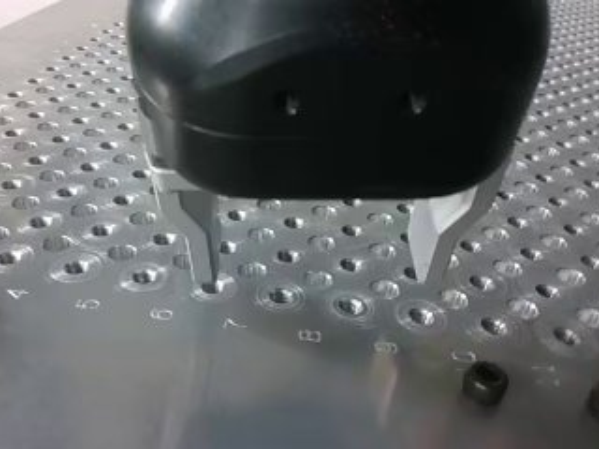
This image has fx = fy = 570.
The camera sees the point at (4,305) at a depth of 15 cm.
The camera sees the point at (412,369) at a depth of 14 cm.
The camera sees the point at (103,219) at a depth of 19 cm.
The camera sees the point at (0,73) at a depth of 29 cm.
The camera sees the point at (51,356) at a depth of 13 cm.
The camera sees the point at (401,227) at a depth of 20 cm.
